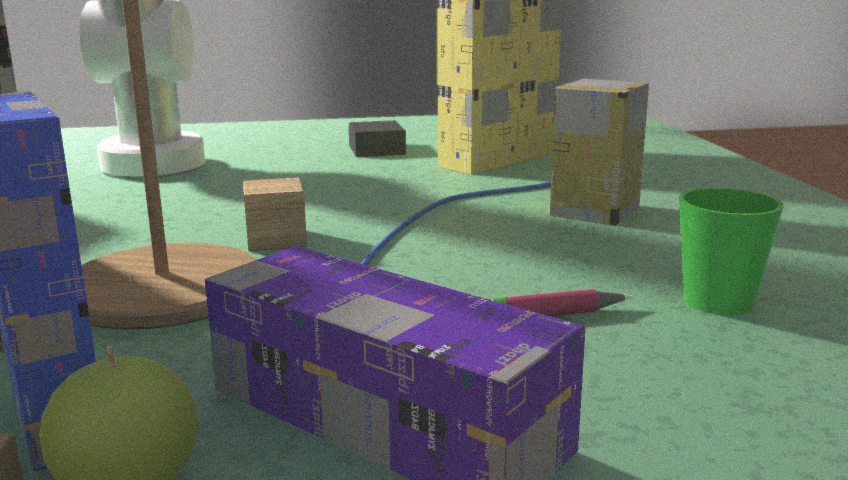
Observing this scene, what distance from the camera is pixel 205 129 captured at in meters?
1.256

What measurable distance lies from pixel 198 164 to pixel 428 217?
1.145 ft

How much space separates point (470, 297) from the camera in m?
0.435

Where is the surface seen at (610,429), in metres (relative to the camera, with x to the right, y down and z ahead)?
(0.101, 0.102, 0.443)

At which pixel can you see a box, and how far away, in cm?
(598, 150), 77.0 cm

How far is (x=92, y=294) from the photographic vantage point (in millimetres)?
594

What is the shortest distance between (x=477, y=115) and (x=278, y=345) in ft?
1.887

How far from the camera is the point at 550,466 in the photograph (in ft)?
1.309

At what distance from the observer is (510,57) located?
97.5 centimetres

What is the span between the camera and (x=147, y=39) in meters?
0.931

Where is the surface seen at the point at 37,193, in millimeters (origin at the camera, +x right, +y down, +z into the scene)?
(-177, -21, 376)

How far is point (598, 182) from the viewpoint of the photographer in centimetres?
77.9

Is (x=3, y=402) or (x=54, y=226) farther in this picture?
(x=3, y=402)

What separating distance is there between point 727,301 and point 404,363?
0.298 meters

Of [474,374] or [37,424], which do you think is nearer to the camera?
[474,374]

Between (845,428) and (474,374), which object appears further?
(845,428)

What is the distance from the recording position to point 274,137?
1.194 m

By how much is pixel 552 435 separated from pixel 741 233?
24.3 centimetres
